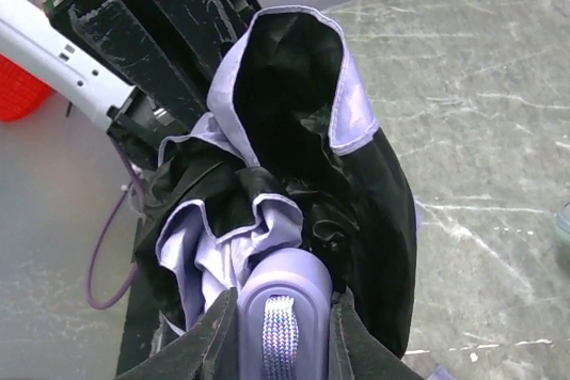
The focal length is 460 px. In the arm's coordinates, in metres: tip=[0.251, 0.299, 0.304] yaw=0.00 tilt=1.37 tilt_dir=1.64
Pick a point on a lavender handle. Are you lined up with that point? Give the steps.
Lavender handle: pixel (282, 333)
Spot straight below the gripper: (287, 303)
Offset right in the picture ~ 0.007 m
Offset up in the picture ~ -0.017 m
Picture right, in the arm's axes = (cos(yaw), sin(yaw)) = (cos(0.00), sin(0.00)) = (1.000, 0.000)
Picture up, in the arm's axes = (-sin(yaw), cos(yaw)) = (0.000, 1.000)
Move = offset right * picture right + offset up * picture up = 0.007 * (1.000, 0.000) + (-0.017) * (0.000, 1.000) = (0.007, -0.017) m
New position = tip + move = (0.251, 0.299) + (0.007, -0.017) = (0.258, 0.282) m
Distance to move = sqrt(0.007**2 + (-0.017)**2) = 0.018 m
Lined up (within 0.02 m)? 0.018 < 0.02, so yes
